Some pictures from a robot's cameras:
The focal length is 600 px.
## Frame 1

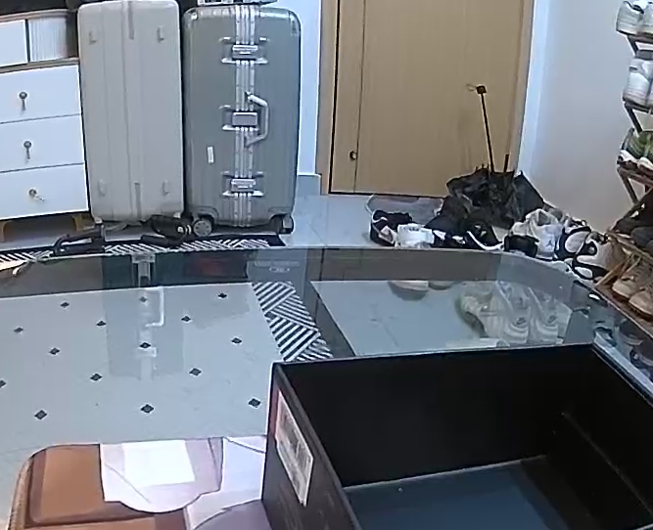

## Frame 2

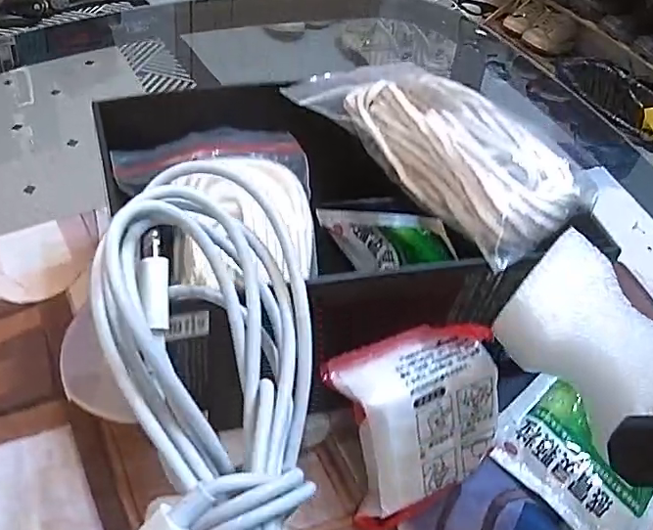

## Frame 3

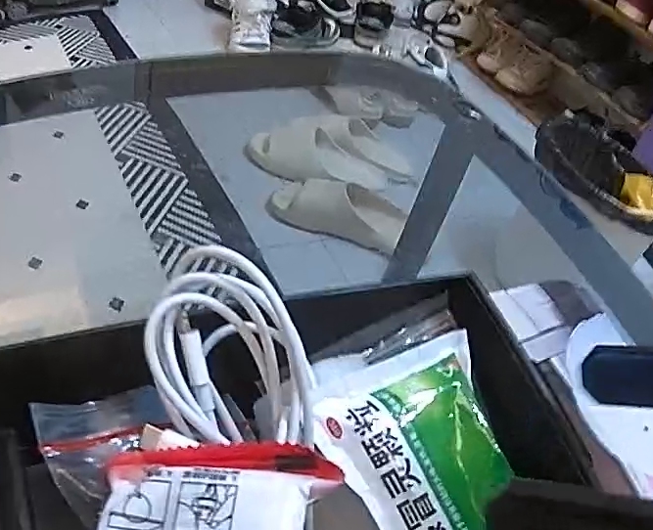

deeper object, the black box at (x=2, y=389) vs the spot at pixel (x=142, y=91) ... the spot at pixel (x=142, y=91)
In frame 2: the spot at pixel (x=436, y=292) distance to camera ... 0.19 m
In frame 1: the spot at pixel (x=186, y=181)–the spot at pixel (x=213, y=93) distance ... 0.30 m
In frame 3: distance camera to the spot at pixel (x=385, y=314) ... 0.21 m
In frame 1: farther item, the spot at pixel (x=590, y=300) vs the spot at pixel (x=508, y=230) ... the spot at pixel (x=508, y=230)
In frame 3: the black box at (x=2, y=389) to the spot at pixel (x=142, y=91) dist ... 0.35 m
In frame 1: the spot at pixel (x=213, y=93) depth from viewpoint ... 1.73 m
